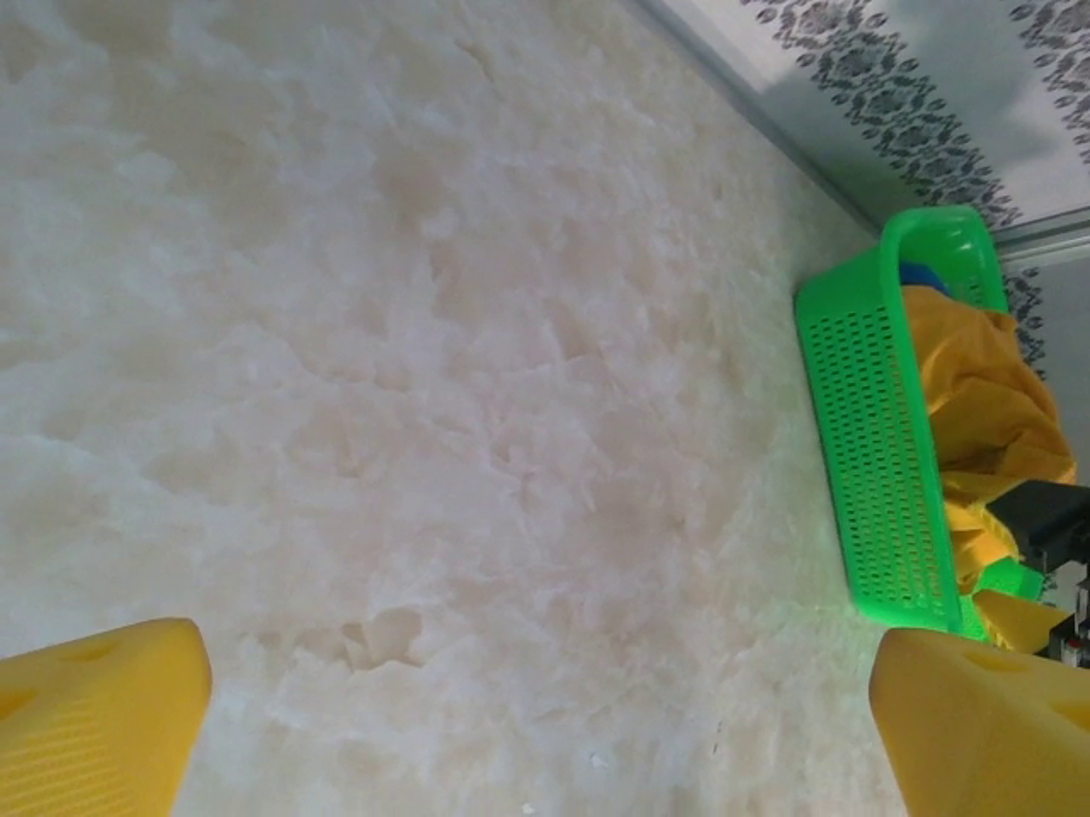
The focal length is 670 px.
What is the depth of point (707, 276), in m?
0.494
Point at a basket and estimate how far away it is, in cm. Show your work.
Position in the image: (849, 310)
Endpoints: (880, 620), (908, 211)
Size in pixels = √((908 - 880)² + (620 - 211)²) = 410 px
Physical size ≈ 33.4 cm
Distance from the camera = focal length × physical size / size in pixels = 670 × 33.4 / 410 = 54.6 cm
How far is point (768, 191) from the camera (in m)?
0.564
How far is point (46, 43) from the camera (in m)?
0.240
